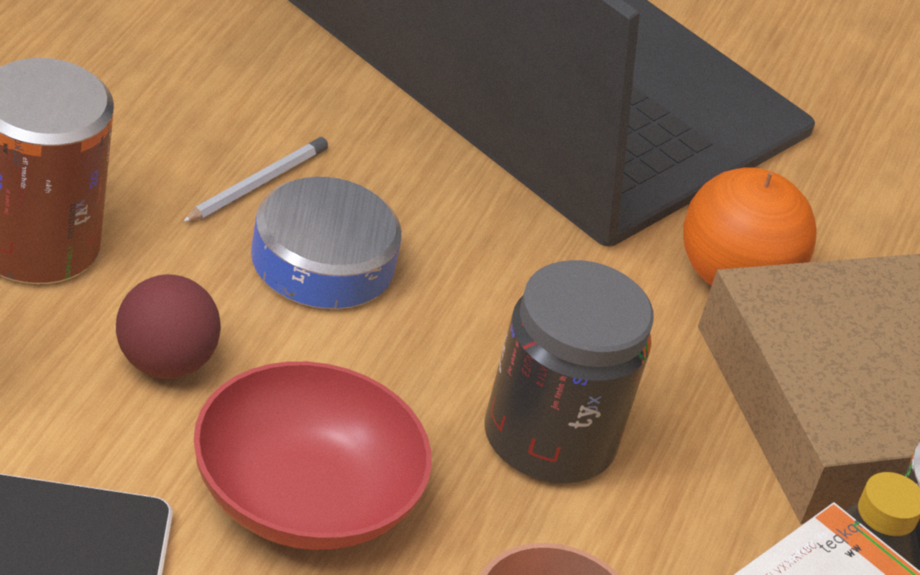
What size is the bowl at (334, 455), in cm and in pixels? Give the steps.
Real size ≈ 12.3 cm
Opposite edges: (195, 455), (431, 455)
Size in the image = 431 - 195 = 236 px
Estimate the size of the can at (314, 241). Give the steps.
Real size ≈ 8.3 cm
Opposite edges: (254, 231), (397, 255)
Size in the image = sqrt((397 - 254)^2 + (255 - 231)^2) = 145 px
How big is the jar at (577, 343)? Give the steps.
Real size ≈ 12.1 cm
Opposite edges: (539, 479), (600, 264)
Size in the image = sqrt((600 - 539)^2 + (479 - 264)^2) = 223 px
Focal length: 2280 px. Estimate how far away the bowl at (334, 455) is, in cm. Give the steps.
Depth = focal length * real size / size in the image = 2280 * 12.3 / 236 = 118.8 cm
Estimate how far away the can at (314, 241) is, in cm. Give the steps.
Depth = focal length * real size / size in the image = 2280 * 8.3 / 145 = 130.5 cm
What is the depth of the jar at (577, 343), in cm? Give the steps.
Depth = focal length * real size / size in the image = 2280 * 12.1 / 223 = 123.7 cm
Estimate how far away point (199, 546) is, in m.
1.167
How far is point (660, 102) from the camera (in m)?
1.499
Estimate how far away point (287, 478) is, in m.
1.206
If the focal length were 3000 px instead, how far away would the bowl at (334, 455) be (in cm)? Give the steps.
Depth = focal length * real size / size in the image = 3000 * 12.3 / 236 = 156.4 cm
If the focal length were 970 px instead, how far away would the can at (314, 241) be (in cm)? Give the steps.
Depth = focal length * real size / size in the image = 970 * 8.3 / 145 = 55.5 cm
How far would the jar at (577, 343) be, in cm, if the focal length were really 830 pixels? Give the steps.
Depth = focal length * real size / size in the image = 830 * 12.1 / 223 = 45.0 cm
